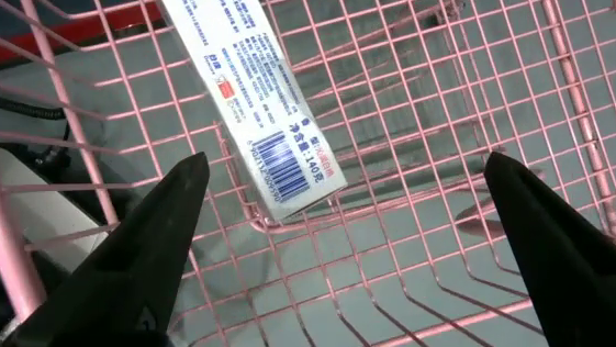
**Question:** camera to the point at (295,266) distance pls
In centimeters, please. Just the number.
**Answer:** 84.0

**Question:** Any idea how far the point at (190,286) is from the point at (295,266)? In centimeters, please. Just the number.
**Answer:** 24.5

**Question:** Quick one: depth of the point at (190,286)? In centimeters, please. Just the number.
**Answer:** 83.1

